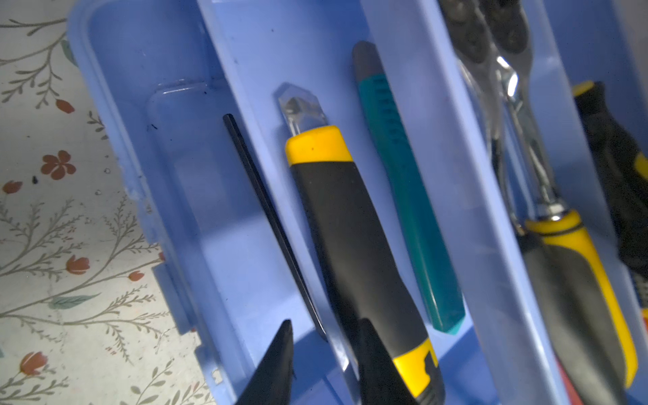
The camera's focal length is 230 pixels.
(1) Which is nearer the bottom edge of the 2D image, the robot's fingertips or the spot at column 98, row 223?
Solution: the robot's fingertips
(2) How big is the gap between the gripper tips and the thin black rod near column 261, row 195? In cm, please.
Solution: 12.1
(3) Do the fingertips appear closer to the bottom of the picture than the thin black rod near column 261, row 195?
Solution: yes
